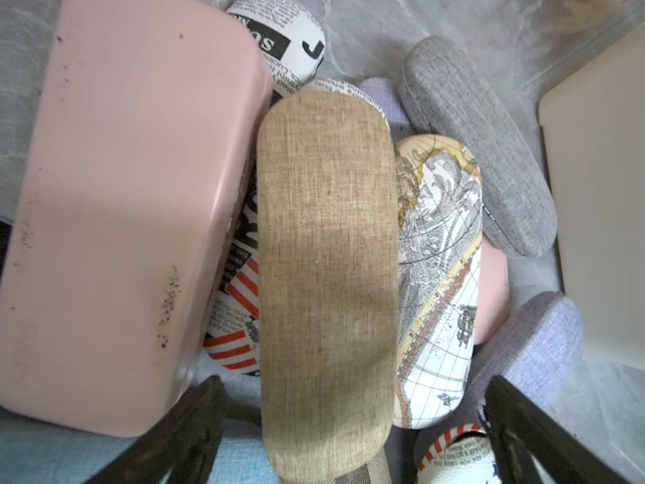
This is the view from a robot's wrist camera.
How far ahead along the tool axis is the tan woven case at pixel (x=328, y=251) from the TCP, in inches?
Looks like 1.3 in.
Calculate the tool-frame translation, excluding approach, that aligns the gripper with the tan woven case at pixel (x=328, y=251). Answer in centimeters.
Move the gripper 1.0 cm left and 3.5 cm up.
